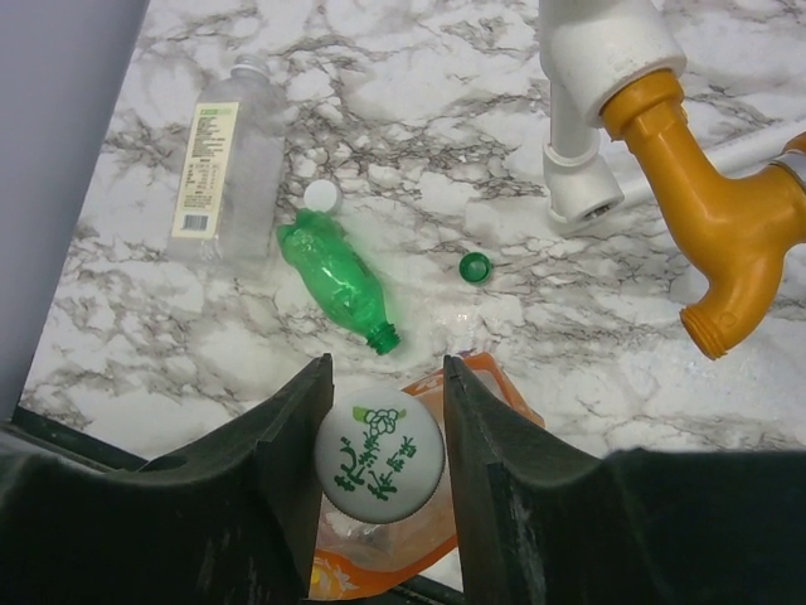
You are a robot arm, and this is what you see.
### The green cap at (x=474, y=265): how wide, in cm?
About 3.0 cm.

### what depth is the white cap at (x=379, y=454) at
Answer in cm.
About 11.0 cm.

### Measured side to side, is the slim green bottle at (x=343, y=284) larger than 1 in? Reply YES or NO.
YES.

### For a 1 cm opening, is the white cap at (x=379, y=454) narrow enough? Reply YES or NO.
NO.

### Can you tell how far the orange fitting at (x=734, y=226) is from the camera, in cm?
About 15.8 cm.

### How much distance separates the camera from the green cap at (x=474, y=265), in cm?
About 47.3 cm.

